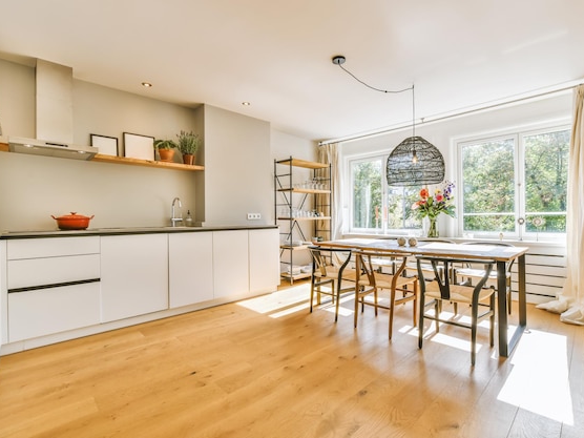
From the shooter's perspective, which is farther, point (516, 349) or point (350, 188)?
point (350, 188)

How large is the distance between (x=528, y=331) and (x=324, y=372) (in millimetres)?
2051

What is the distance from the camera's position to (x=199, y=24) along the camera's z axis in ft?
7.93

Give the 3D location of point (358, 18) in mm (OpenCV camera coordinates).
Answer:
(496, -1480, 2288)

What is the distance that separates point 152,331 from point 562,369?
334 centimetres

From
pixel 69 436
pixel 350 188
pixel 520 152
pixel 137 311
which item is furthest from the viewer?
pixel 350 188

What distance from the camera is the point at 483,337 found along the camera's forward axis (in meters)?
2.70

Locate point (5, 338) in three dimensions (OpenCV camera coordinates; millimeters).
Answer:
(-2179, 914, 2492)

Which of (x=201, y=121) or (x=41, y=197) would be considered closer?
(x=41, y=197)

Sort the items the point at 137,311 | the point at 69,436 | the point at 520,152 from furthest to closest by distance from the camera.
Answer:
the point at 520,152
the point at 137,311
the point at 69,436

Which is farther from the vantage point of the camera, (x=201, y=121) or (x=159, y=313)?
(x=201, y=121)

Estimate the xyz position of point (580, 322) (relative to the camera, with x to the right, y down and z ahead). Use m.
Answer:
(2.83, 1.02, 2.94)

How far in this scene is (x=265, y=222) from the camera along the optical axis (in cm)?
486

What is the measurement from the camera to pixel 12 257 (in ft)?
8.36

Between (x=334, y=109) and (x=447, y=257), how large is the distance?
102 inches

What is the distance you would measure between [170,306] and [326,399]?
2.15m

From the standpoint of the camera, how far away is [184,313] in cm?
357

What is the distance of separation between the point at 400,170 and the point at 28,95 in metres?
3.70

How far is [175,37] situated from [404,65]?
2.06 m

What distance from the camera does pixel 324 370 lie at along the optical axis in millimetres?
2201

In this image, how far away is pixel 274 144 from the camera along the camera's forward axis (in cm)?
535

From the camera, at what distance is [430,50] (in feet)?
8.84

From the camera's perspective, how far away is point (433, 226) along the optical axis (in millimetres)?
4408
